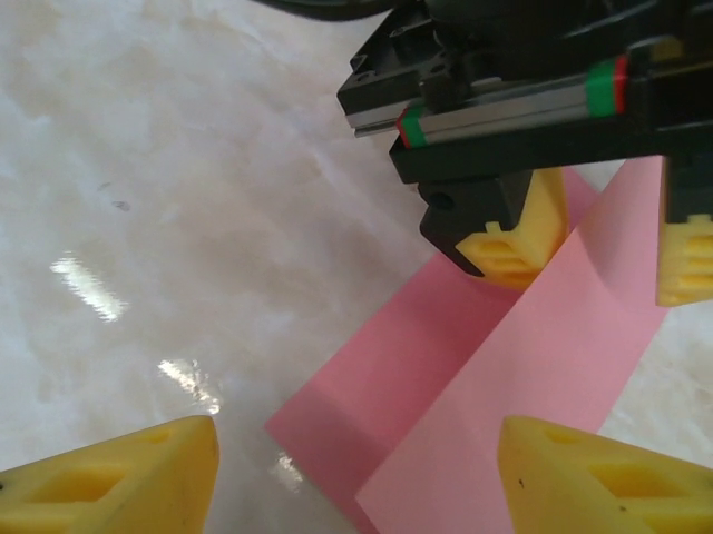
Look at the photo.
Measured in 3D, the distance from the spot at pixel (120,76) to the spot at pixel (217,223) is 74 millimetres.
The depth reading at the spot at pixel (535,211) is 114 millimetres.
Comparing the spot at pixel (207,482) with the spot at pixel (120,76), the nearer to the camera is the spot at pixel (207,482).
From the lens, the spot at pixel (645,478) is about 69 millimetres away.
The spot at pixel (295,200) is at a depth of 175 millimetres.
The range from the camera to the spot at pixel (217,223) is 163 millimetres.
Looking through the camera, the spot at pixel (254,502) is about 136 millimetres away.
